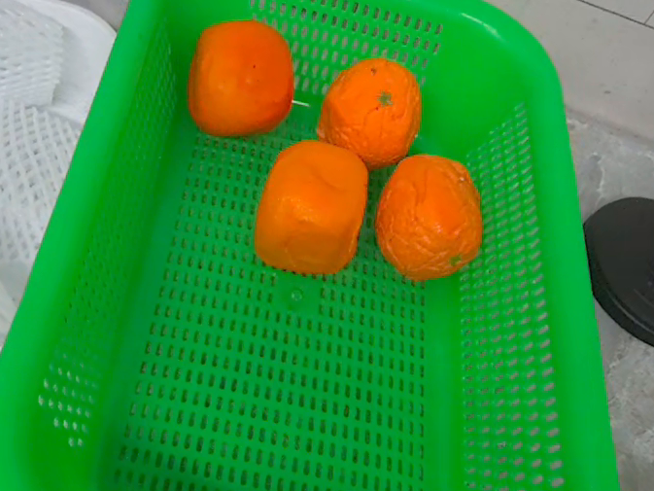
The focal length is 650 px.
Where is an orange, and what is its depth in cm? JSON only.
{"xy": [309, 215], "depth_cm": 37.7}
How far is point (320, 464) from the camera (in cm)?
36.5
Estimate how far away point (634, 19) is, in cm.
50.9
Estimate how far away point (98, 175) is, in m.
0.326
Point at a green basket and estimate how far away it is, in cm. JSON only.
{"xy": [277, 454], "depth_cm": 36.4}
